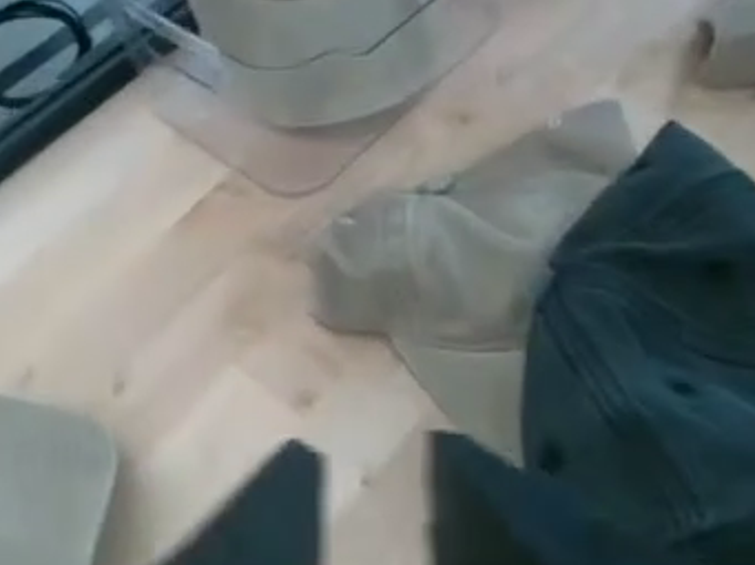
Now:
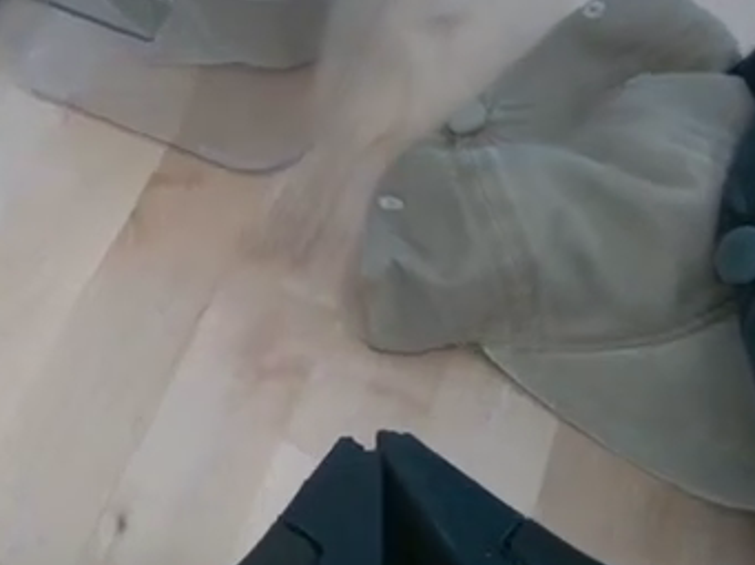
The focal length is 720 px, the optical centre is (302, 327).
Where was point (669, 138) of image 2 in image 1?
[533, 208]
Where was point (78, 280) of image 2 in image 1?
[146, 239]
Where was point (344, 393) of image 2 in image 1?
[286, 347]
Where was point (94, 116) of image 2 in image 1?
[193, 141]
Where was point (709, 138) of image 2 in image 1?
[561, 213]
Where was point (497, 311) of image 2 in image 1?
[391, 305]
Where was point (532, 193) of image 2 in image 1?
[422, 226]
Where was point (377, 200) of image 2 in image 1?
[336, 220]
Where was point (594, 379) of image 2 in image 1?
[455, 373]
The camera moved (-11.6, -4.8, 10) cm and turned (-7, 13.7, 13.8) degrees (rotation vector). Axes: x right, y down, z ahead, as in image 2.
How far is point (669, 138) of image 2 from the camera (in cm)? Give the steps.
In image 1: (533, 208)
Lens distortion: small
With the camera's turn undone = (533, 208) rotated by (7, -13.7, -13.8) degrees = (314, 91)
Parallax in x = 314 - 669 = -355 px
Pixels from centre = 314 - 302 = 12 px
Depth = (focal length * move right - pixels from centre * move ahead) / parallax = (720 * (-11.6) - 12 * 10) / (-355) = (-8352 - 120) / (-355) = -8472 / (-355) = 23.9 cm
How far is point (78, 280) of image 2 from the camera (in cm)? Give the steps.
In image 1: (146, 239)
Lens distortion: small
With the camera's turn undone = (146, 239) rotated by (7, -13.7, -13.8) degrees = (-82, 203)
Parallax in x = -82 - 78 = -160 px
Pixels from centre = -82 - 302 = -384 px
Depth = (focal length * move right - pixels from centre * move ahead) / parallax = (720 * (-11.6) - (-384) * 10) / (-160) = (-8352 - (-3840)) / (-160) = -4512 / (-160) = 28.2 cm
